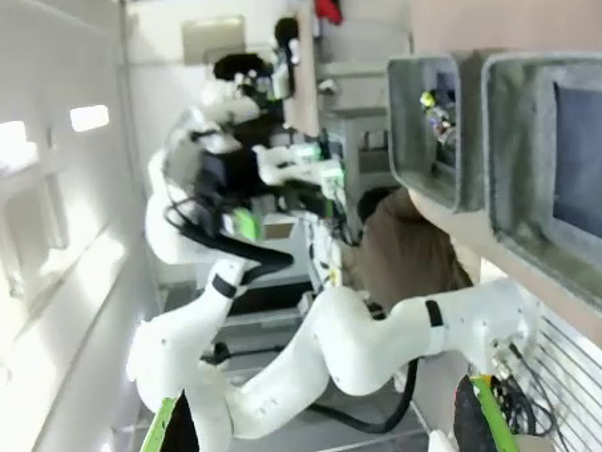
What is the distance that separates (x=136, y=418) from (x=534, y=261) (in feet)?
13.30

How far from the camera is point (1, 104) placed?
8.183 ft

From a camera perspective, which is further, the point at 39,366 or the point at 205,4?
the point at 205,4

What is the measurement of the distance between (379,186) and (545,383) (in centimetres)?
156.0

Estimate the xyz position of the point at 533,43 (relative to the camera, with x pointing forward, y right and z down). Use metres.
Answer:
(0.526, 0.284, -0.232)

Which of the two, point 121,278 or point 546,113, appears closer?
point 546,113

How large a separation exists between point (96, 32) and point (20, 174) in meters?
2.53

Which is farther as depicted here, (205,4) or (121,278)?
(205,4)

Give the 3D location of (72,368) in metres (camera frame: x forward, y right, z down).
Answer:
(2.947, -1.560, 0.940)

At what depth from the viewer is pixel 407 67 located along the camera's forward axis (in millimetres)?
831

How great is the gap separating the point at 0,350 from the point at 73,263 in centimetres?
125.3

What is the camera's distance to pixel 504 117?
0.53 m

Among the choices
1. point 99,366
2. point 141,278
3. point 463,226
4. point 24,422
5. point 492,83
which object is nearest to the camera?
point 492,83

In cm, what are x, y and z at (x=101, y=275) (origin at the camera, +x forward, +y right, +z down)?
(385.5, -168.3, 39.6)

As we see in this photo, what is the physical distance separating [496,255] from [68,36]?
164.71 inches

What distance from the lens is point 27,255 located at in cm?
260.7

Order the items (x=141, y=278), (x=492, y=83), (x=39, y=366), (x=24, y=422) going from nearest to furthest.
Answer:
(x=492, y=83) < (x=24, y=422) < (x=39, y=366) < (x=141, y=278)

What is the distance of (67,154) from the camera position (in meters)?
3.49

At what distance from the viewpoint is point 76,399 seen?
2.88 m

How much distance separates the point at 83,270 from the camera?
346.4 cm

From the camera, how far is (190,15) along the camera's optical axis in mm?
5414

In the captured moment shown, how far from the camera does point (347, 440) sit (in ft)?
12.61

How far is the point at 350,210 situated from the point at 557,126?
1.70 m
